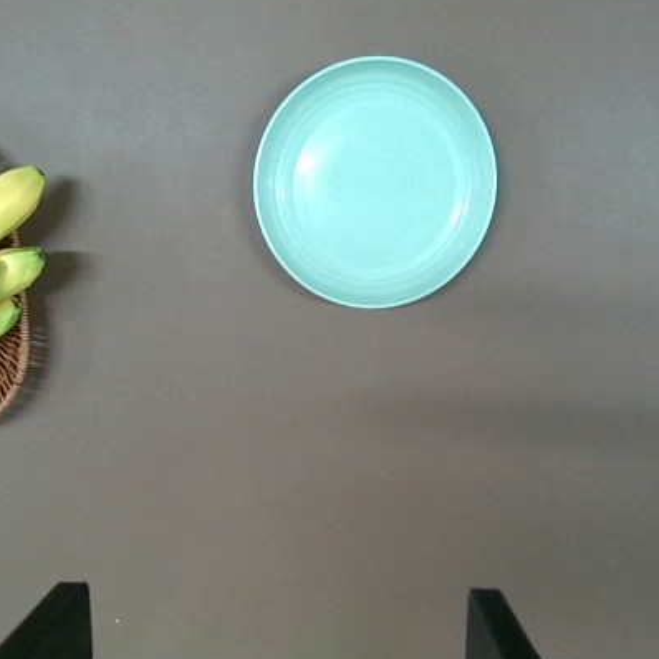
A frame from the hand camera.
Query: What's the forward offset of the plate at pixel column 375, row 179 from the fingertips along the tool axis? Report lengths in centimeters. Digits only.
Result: 39.7
